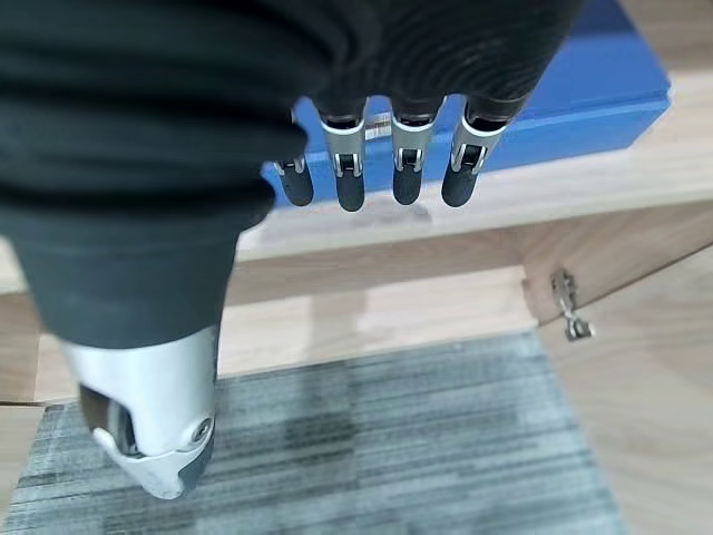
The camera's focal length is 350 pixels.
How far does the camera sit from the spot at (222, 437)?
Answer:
24.2 inches
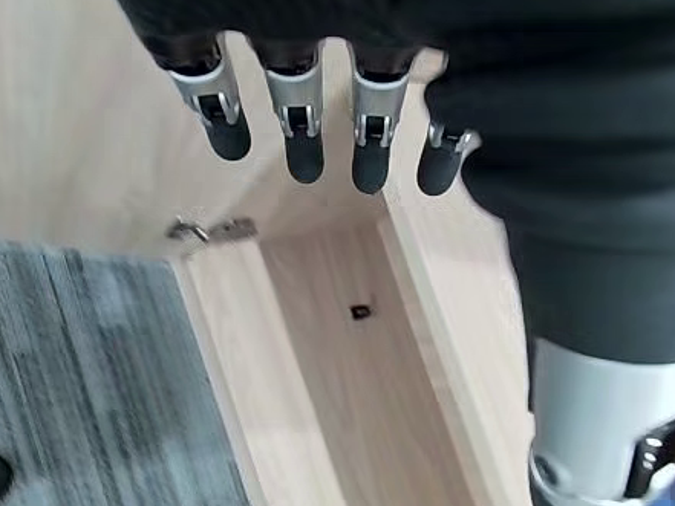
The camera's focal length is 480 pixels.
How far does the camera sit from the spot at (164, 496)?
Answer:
23.3 inches
